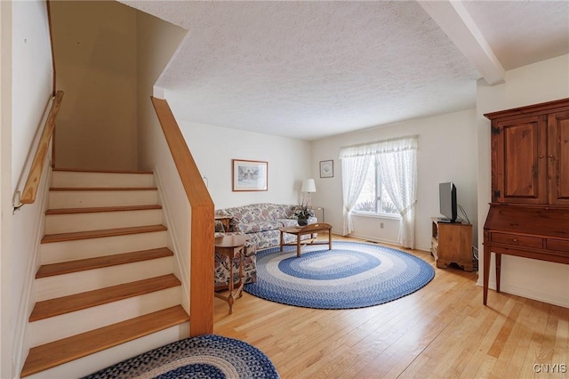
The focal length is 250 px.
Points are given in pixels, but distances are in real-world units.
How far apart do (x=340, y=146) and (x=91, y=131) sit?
186 inches

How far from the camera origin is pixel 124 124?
3.66 m

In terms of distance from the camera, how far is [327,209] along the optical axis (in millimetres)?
6215

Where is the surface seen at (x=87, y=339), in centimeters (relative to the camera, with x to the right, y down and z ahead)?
(-114, 87, 142)

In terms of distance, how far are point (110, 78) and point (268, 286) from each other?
368 centimetres

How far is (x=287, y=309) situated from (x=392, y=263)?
2.04 meters

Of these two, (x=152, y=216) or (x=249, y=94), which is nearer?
(x=152, y=216)

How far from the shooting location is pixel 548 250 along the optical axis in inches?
82.1

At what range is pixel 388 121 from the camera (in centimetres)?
468

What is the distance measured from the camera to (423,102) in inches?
143

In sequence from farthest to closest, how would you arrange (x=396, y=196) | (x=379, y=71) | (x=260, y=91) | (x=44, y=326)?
1. (x=396, y=196)
2. (x=260, y=91)
3. (x=379, y=71)
4. (x=44, y=326)

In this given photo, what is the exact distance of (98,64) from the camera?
3508mm

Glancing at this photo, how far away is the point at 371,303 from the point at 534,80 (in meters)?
2.84

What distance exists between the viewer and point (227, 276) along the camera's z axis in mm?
2775

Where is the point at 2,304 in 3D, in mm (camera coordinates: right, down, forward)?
(-1154, 471, 1004)

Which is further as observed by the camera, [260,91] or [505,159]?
[260,91]

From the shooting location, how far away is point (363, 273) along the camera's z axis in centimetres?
327

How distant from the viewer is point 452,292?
2744mm

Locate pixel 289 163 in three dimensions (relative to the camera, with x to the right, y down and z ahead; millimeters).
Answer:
(123, -661, 6195)

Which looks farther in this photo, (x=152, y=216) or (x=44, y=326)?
(x=152, y=216)

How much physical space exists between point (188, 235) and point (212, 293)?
427 millimetres

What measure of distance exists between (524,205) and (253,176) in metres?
4.39

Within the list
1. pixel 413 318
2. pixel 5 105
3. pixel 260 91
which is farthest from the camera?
pixel 260 91
